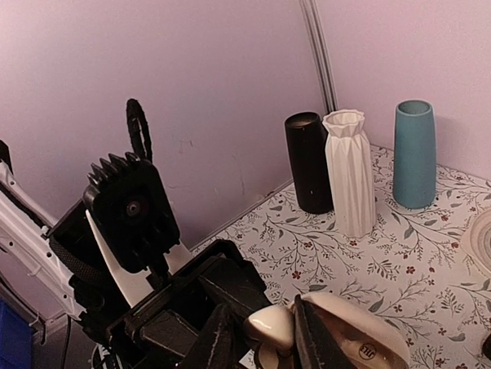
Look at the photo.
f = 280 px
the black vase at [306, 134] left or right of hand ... right
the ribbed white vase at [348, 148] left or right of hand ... right
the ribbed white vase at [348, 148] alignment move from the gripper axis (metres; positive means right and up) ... [0.138, -0.058]
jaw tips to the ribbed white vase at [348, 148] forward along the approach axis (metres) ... 0.330
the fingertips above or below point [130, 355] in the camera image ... above
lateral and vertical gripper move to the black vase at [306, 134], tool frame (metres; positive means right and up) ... [0.087, -0.067]
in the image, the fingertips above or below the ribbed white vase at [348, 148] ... below
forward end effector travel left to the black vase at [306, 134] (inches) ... 16.9
